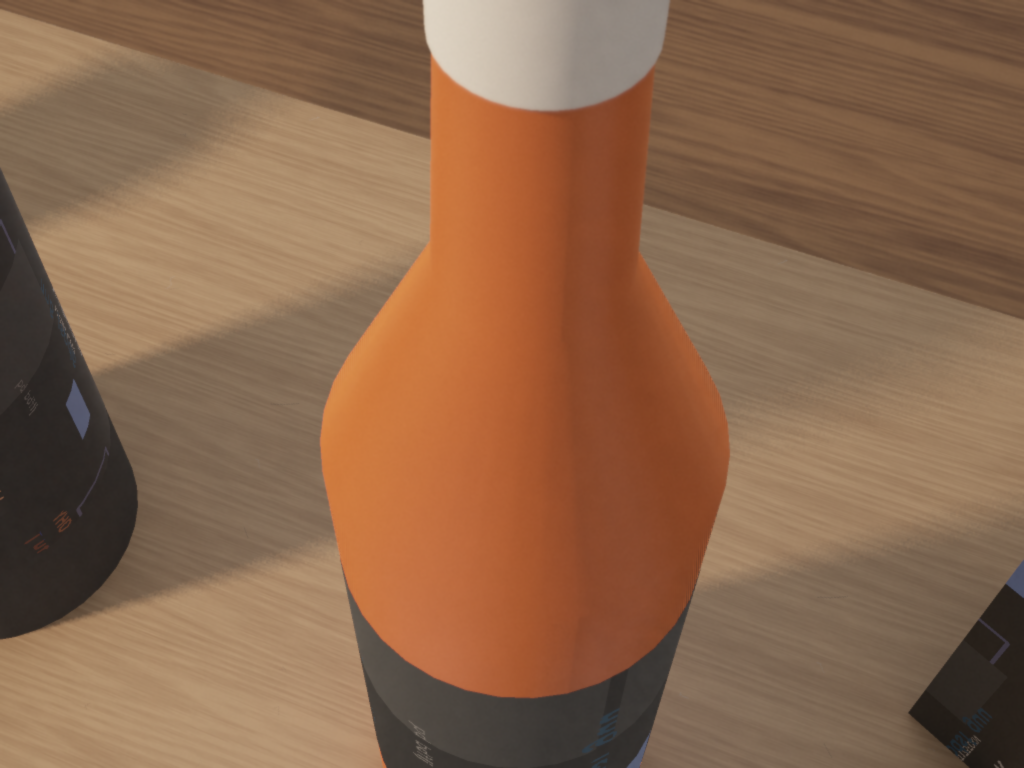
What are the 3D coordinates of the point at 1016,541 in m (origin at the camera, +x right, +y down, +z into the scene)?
(0.168, 0.052, 0.447)

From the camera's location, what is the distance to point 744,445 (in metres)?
0.466

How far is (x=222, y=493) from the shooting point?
0.453 metres

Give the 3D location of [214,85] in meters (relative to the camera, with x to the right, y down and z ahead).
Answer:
(-0.124, -0.124, 0.558)

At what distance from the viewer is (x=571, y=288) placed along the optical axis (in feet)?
0.621

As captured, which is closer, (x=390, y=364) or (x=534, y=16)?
(x=534, y=16)

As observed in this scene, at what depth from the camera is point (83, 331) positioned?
0.488 meters

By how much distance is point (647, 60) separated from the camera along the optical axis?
16.2 centimetres

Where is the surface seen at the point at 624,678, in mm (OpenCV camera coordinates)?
(22, 58, 266)

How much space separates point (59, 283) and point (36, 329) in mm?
160

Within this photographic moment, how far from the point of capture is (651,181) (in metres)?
1.662

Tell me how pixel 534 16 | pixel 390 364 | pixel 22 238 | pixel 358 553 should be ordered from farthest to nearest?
pixel 22 238 → pixel 358 553 → pixel 390 364 → pixel 534 16

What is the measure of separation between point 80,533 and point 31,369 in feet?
0.247

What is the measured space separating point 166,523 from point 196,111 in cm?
19.0

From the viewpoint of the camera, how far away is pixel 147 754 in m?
0.403

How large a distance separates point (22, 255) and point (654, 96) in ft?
4.852

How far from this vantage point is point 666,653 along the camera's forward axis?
0.280 metres

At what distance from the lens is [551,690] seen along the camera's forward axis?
0.257 metres

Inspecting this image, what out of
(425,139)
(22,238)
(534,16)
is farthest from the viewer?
(425,139)

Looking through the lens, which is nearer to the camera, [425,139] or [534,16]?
[534,16]

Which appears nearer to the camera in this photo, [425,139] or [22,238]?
[22,238]

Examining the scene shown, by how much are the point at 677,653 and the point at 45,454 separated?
0.655ft

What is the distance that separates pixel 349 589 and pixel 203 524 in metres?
0.188
